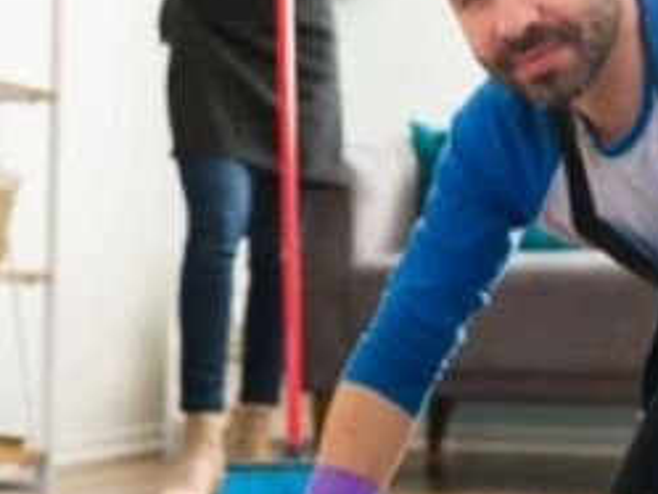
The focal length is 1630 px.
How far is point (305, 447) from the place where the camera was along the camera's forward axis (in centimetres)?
275

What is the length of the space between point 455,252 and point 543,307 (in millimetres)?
1338

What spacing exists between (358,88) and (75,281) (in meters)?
0.81

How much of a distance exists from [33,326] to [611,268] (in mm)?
1117

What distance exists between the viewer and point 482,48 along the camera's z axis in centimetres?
119

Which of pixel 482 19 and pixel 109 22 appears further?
pixel 109 22

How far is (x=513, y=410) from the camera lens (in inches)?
135

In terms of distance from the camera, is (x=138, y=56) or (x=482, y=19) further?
(x=138, y=56)

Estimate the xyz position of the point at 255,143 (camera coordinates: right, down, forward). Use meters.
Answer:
(-0.11, -0.15, 2.44)

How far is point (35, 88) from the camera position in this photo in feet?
8.17

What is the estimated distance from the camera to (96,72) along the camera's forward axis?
3.31 metres

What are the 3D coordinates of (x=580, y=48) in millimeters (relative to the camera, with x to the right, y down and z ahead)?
(183, -145, 1179)

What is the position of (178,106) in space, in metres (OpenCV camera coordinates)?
(-0.22, -0.21, 2.40)

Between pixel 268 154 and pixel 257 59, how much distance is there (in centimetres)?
15

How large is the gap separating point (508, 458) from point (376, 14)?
103 cm

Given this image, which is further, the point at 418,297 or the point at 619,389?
the point at 619,389

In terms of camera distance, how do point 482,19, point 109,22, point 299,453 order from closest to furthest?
1. point 482,19
2. point 299,453
3. point 109,22

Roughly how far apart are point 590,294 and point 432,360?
1.33 meters

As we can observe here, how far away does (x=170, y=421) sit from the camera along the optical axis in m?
3.46

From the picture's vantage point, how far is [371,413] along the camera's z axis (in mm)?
1281

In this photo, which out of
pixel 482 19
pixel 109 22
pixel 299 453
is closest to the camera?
pixel 482 19

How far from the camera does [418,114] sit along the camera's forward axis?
11.7ft

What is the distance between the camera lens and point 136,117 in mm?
3454
